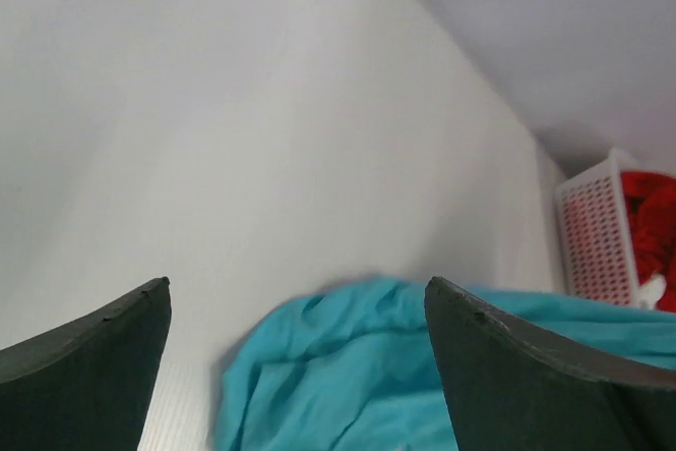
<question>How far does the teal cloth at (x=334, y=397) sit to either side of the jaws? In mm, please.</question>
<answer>Roughly 30 millimetres to the right.</answer>
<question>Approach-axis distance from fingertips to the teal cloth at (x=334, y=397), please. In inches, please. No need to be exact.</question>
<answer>2 inches along the approach axis.</answer>
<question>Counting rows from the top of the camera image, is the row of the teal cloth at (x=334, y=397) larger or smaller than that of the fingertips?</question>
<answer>The row number is larger for the teal cloth at (x=334, y=397).</answer>
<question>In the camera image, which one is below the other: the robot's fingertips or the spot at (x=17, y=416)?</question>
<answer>In the camera image, the spot at (x=17, y=416) is below the robot's fingertips.</answer>
